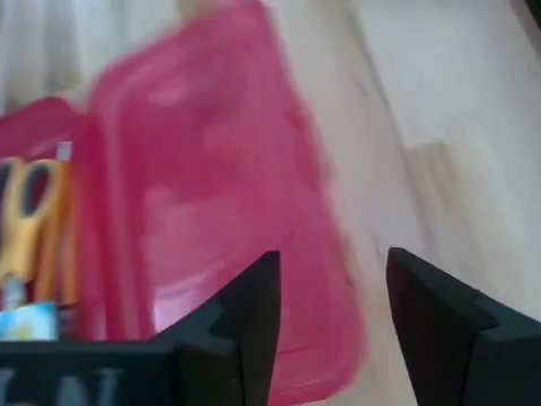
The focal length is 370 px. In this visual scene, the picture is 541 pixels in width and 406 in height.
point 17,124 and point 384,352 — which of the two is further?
point 17,124

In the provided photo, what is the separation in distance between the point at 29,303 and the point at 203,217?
0.425ft

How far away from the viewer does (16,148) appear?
0.930 ft

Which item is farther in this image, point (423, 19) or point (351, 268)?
point (423, 19)

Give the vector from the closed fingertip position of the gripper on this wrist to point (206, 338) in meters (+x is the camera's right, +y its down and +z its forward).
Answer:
(-0.027, 0.003, -0.049)

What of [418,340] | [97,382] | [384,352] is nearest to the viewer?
[97,382]

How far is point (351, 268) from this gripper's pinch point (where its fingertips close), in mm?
101

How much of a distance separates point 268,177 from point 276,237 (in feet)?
0.128

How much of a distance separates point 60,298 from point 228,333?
225mm

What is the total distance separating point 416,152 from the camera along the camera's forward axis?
0.696 ft

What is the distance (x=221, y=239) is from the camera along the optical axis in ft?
0.749

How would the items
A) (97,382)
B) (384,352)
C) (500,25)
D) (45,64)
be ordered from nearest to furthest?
(97,382), (384,352), (500,25), (45,64)

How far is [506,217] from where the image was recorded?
189 mm

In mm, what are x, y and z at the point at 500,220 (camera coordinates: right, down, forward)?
(125, 9, 189)

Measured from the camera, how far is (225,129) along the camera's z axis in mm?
249

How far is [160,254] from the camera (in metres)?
0.236

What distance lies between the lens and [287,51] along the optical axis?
25.8 cm

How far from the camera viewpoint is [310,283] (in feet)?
0.672

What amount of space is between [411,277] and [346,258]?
0.406 feet

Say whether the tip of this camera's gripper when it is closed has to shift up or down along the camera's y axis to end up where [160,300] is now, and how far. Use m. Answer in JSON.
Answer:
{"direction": "down", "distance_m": 0.041}

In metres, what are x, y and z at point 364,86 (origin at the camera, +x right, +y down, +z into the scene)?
(0.062, -0.076, 0.234)

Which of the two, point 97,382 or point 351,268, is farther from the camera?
point 351,268

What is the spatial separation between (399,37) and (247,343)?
0.232 metres

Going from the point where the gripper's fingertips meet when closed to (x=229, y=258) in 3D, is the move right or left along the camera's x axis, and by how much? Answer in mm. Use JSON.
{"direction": "left", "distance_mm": 41}

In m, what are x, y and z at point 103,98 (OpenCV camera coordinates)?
(-0.125, -0.078, 0.278)

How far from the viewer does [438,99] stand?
21.7cm

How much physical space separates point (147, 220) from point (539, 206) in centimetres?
23.4
